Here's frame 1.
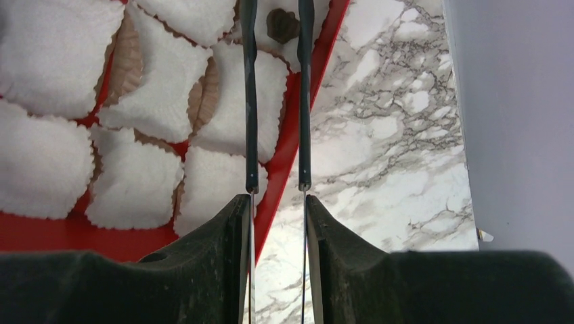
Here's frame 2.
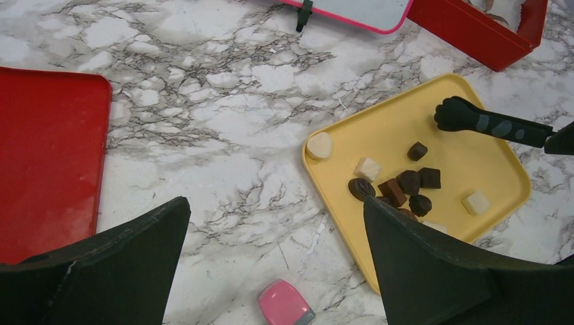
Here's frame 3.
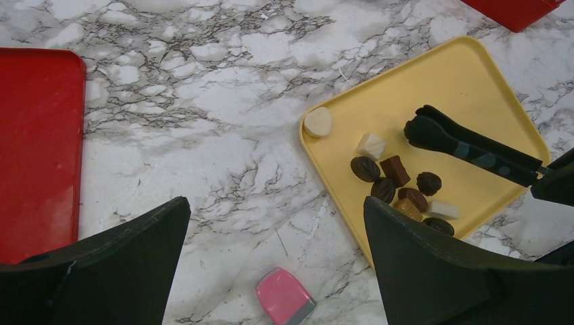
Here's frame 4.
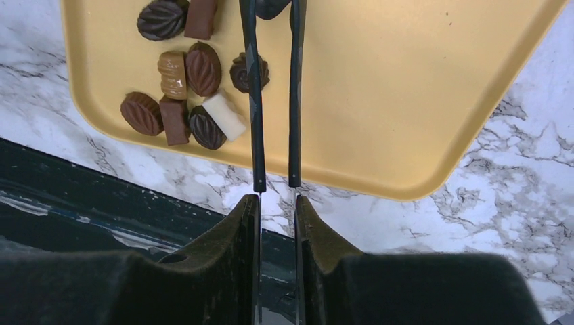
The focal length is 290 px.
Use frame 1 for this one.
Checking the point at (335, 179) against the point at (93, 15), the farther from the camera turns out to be the point at (335, 179).
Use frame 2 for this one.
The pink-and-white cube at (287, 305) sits 0.299m from the camera.
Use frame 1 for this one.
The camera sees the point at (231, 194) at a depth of 0.265m.
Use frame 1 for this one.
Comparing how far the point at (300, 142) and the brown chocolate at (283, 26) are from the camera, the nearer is the point at (300, 142).
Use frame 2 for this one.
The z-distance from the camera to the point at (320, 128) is 0.386m.
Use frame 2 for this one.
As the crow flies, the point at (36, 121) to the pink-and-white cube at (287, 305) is 0.327m.
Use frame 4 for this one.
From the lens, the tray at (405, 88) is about 0.224m away.
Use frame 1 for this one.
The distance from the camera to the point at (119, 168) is 0.231m.
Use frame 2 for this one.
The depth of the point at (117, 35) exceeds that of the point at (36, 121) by 0.047m.
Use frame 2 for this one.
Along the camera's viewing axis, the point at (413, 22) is 0.478m out.
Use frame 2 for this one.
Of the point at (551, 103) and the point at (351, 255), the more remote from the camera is the point at (551, 103).
